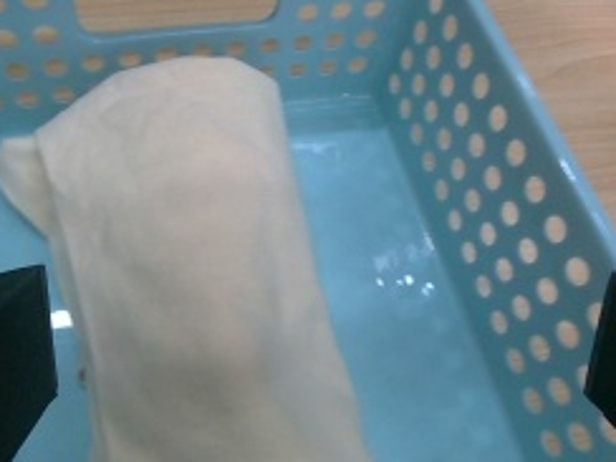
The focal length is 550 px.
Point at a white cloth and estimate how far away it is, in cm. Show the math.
Position in the image: (152, 177)
Endpoints: (87, 355), (318, 290)
Size in pixels = sqrt((318 - 87)^2 + (355 - 290)^2) = 240 px
True size: about 8.5 cm
Depth = focal length * true size / size in pixels = 550 * 8.5 / 240 = 19.5 cm
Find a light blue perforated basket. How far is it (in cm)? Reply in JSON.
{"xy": [468, 246], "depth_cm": 22.1}
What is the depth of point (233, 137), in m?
0.21
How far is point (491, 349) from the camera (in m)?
0.21
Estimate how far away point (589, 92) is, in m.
0.30
